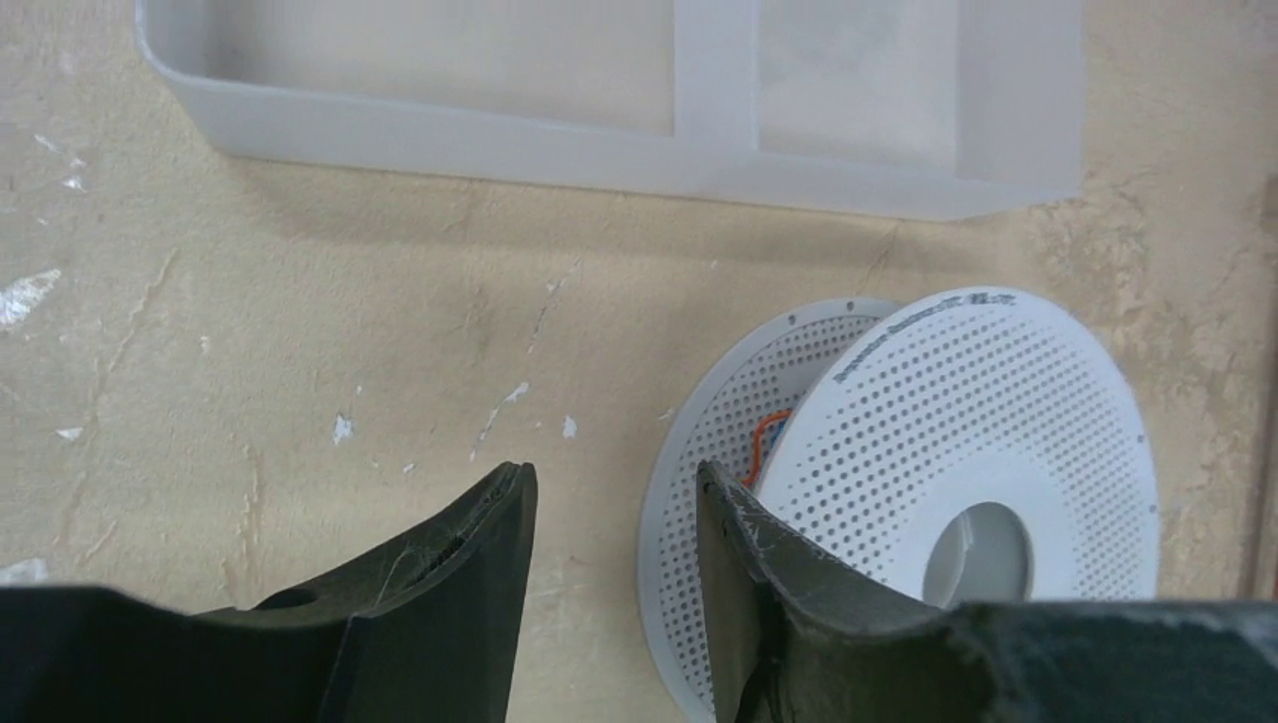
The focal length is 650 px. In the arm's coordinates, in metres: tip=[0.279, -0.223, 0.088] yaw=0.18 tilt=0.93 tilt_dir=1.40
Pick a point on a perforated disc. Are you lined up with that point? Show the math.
Perforated disc: pixel (969, 413)
Spot straight below the gripper: (529, 446)
Gap right in the picture ≈ 0.126 m
Gap up in the picture ≈ 0.012 m
Picture right, in the arm's axes = (cos(yaw), sin(yaw)) = (cos(0.18), sin(0.18)) = (0.984, 0.179)
Picture up, in the arm's axes = (-sin(yaw), cos(yaw)) = (-0.179, 0.984)
Move = gap right * picture right + gap up * picture up = 0.126 * (0.984, 0.179) + 0.012 * (-0.179, 0.984) = (0.122, 0.034) m
Goal = tip + move = (0.279, -0.223) + (0.122, 0.034) = (0.401, -0.189) m
Length of the move = sqrt(0.122^2 + 0.034^2) = 0.127 m
Lined up (within 0.02 m)? 0.127 >= 0.02, so no
